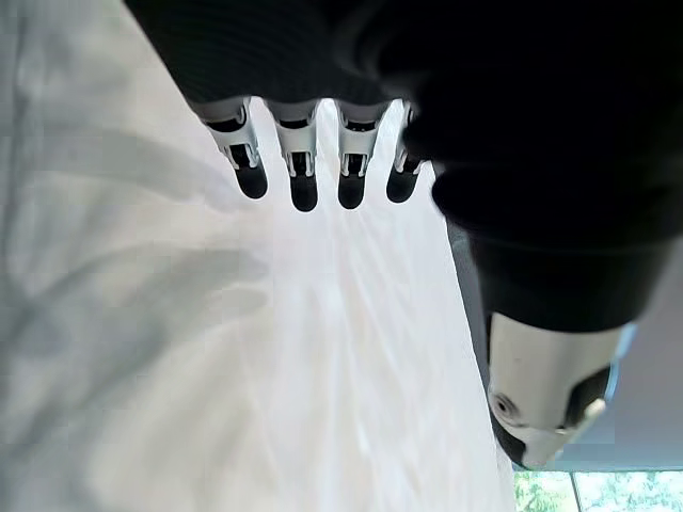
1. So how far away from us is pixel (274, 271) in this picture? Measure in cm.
Close to 21.5 cm.
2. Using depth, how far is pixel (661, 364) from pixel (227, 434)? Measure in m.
I'd say 1.452 m.
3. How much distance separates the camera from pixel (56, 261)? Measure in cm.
I'd say 11.9 cm.
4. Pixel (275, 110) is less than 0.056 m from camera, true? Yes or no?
no
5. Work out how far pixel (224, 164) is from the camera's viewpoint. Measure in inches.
I'd say 7.8 in.
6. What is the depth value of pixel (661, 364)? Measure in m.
Pixel (661, 364) sits about 1.099 m away.
